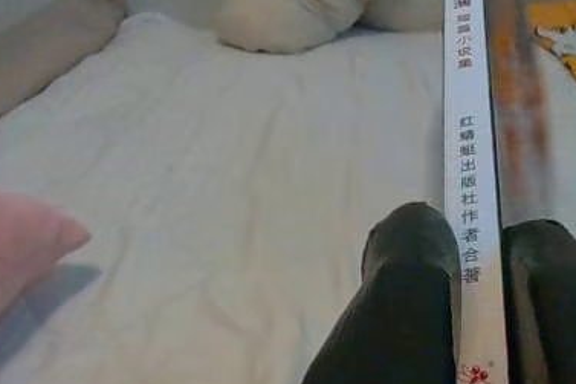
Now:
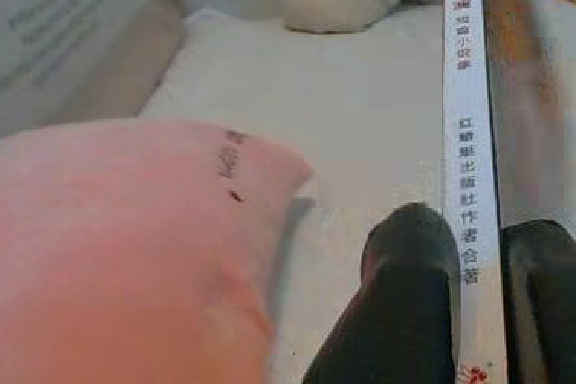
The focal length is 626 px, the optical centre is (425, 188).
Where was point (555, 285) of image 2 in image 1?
on the gripper
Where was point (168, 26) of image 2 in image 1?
[91, 25]
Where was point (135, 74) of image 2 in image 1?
[13, 76]
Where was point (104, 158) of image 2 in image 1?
out of view
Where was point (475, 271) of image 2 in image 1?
moved
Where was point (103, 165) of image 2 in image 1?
out of view
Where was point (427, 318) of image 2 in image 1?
on the gripper
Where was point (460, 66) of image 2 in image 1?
moved
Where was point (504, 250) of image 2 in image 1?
on the gripper
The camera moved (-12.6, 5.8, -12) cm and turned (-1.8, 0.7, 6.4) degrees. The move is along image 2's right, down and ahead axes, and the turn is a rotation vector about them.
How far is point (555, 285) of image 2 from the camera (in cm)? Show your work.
Same point in image 1: it moves with the camera, so can't triangulate
Depth ≈ 7.9 cm
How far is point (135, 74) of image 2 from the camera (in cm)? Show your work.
Same point in image 1: (13, 76)
Lens distortion: small
Without the rotation = (13, 76) rotated by (1.8, -0.7, -6.4) degrees = (-11, 102)
Disparity in x = -11 - 135 = -146 px
Pixels from centre = -11 - 425 = -436 px
Depth = (focal length · move right - pixels from centre · move ahead) / disparity = (626 · (-12.6) - (-436) · (-12)) / (-146) = (-7887.6 - 5232) / (-146) = -13119.6 / (-146) = 89.9 cm
